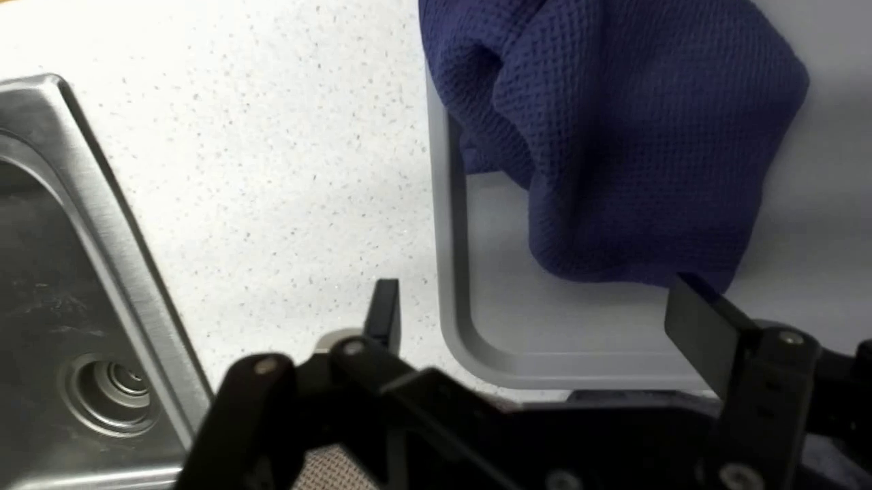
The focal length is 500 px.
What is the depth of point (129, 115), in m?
0.315
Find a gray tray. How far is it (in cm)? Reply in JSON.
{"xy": [544, 333], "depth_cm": 35.2}
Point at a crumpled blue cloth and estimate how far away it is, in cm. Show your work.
Position in the image: (648, 143)
Edges: (460, 146), (779, 146)
Apparent size = 779 - 460 = 319 px
Physical size: about 18.0 cm
Depth = focal length * physical size / apparent size = 500 * 18.0 / 319 = 28.2 cm
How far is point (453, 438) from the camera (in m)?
0.080
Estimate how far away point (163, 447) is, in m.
0.592
